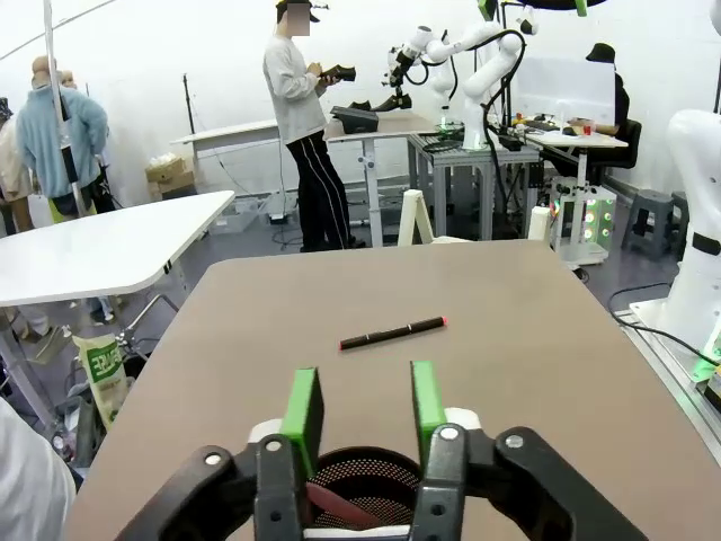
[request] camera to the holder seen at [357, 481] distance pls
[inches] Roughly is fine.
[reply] Approximately 9 in
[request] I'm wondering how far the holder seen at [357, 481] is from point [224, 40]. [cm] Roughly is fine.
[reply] Approximately 400 cm
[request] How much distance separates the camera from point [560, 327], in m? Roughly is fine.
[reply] Approximately 0.46 m
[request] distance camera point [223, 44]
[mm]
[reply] Approximately 3227 mm
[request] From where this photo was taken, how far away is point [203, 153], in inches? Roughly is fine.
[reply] Approximately 140 in
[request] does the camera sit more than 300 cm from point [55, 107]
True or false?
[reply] False
